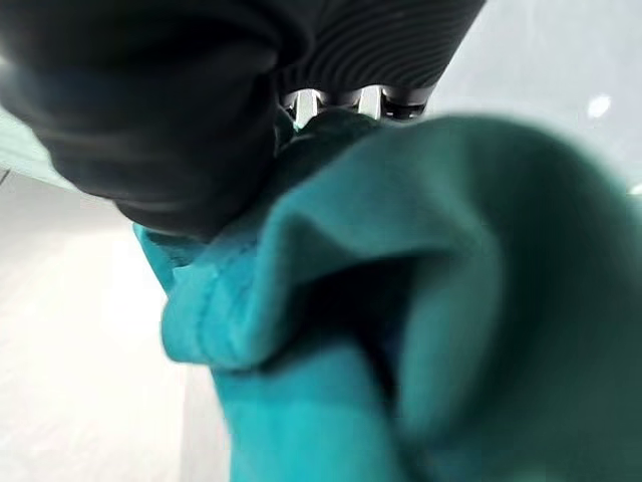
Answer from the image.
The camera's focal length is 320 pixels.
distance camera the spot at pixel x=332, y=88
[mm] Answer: 89
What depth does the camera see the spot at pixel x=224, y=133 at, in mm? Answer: 60
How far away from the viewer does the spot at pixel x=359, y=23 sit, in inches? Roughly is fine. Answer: 3
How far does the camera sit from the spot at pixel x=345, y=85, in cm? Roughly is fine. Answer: 9
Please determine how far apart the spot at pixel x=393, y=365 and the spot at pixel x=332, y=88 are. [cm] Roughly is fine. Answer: 7
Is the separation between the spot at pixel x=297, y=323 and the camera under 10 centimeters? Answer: Yep
